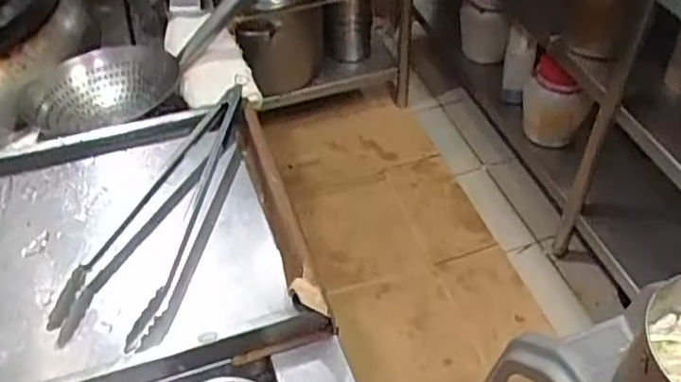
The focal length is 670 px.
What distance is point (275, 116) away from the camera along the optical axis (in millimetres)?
2048

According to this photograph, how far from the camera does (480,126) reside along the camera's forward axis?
210.3 centimetres

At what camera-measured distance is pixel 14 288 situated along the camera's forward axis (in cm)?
76.7

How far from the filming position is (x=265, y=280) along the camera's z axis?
76.7 cm

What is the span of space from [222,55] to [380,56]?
1.138 meters

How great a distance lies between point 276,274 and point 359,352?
0.827m

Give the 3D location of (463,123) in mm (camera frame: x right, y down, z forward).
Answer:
(388, -213, 2097)

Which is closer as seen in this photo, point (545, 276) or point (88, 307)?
point (88, 307)

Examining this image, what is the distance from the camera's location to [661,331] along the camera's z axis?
98.1 centimetres

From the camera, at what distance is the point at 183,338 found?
68.0 cm

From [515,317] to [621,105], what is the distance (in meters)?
0.562

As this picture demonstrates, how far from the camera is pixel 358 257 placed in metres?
1.761

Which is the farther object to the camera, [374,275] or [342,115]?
[342,115]

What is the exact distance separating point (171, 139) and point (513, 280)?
1.051 metres

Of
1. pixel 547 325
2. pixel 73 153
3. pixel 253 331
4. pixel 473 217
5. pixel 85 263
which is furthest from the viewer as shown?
pixel 473 217

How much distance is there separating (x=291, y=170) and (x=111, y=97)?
989 mm

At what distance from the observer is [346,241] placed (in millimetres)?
1809

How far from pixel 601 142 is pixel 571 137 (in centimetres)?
28.6

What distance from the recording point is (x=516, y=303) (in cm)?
163.4

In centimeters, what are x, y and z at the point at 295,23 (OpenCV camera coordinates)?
(-12.6, -46.9, 186.3)

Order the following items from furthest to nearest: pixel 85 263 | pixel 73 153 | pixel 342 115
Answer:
pixel 342 115
pixel 73 153
pixel 85 263

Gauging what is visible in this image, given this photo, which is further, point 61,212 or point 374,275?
point 374,275

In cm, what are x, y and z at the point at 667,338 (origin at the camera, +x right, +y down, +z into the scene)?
(47.9, 21.6, 97.8)
